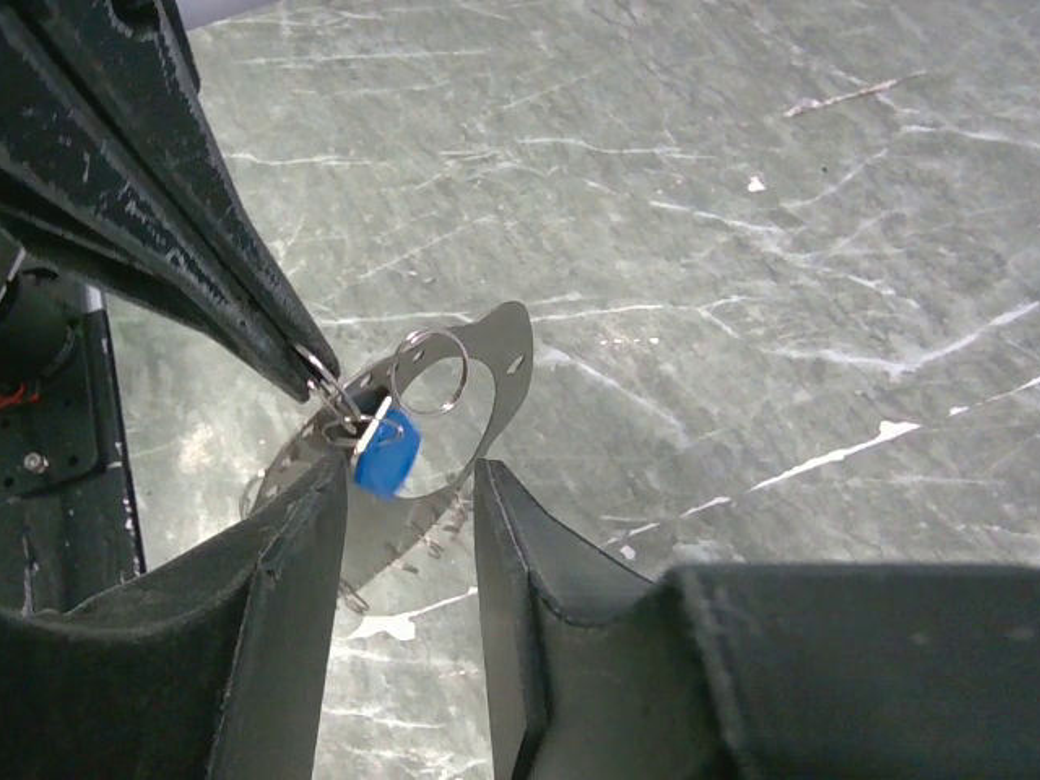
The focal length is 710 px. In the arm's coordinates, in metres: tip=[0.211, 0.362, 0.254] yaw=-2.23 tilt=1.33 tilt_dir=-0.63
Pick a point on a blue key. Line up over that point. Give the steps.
Blue key: at (389, 446)
Going straight down, the gripper lands at: (476, 628)
Offset right in the picture ≈ -0.009 m
Offset up in the picture ≈ 0.016 m
Picture right, in the arm's axes = (cos(yaw), sin(yaw)) = (cos(-2.23), sin(-2.23)) = (-0.612, -0.790)
Picture up, in the arm's axes = (-sin(yaw), cos(yaw)) = (0.790, -0.612)
Move = offset right × picture right + offset up × picture up = -0.009 × (-0.612, -0.790) + 0.016 × (0.790, -0.612) = (0.018, -0.003) m
New position = tip + move = (0.211, 0.362) + (0.018, -0.003) = (0.229, 0.359) m
Length of the move = √(0.018² + (-0.003)²) = 0.018 m
Lined up before the move (within 0.02 m)? 0.018 < 0.02, so yes
